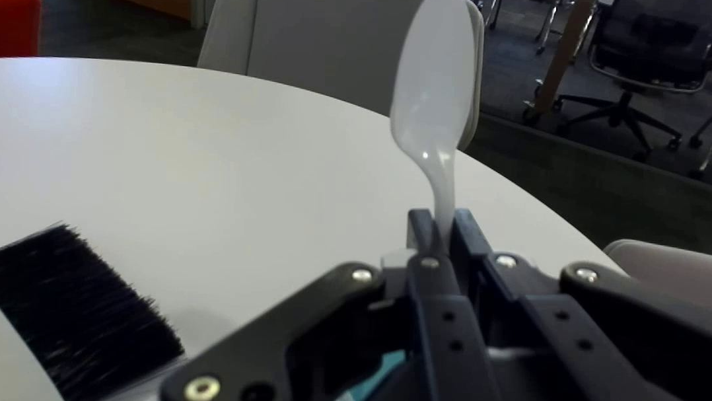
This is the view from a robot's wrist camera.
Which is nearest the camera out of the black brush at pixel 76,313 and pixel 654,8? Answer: black brush at pixel 76,313
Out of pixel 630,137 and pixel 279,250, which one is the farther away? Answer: pixel 630,137
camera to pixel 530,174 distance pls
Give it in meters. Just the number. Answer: 2.33
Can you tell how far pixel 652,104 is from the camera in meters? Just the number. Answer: 3.31
